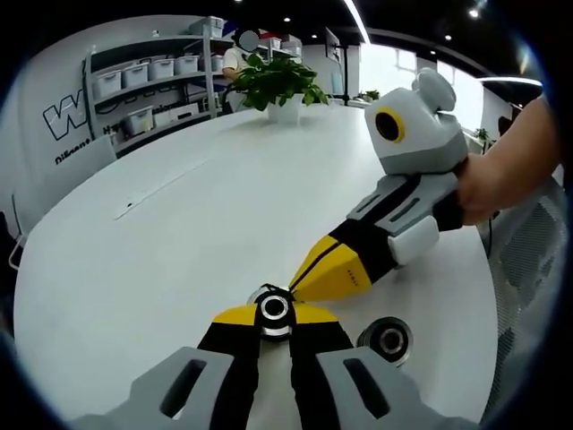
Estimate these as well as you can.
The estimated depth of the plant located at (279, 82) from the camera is 22.1 inches.
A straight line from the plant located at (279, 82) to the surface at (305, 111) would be 18.2 inches long.
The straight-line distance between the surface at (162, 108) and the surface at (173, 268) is 109.5 inches.
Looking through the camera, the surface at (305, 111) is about 38.6 inches away.
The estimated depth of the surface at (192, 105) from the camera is 76.9 inches.
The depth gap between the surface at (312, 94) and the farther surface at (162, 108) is 50.8 inches.
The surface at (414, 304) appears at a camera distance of 5.1 inches.
